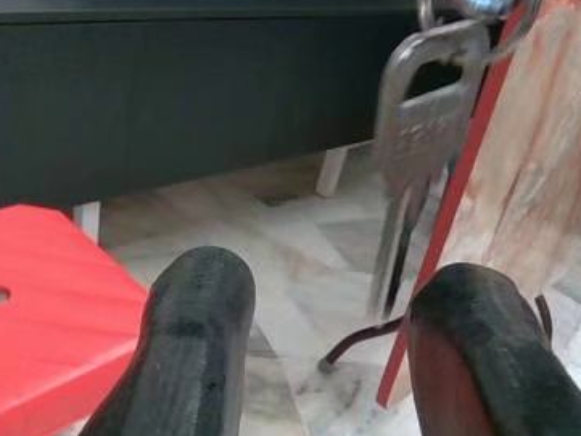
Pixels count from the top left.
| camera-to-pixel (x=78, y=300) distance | 61.5 cm |
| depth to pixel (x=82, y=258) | 67.3 cm |
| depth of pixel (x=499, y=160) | 76.2 cm |
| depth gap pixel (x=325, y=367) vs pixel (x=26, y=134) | 26.2 cm |
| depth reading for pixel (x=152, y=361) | 7.0 cm |
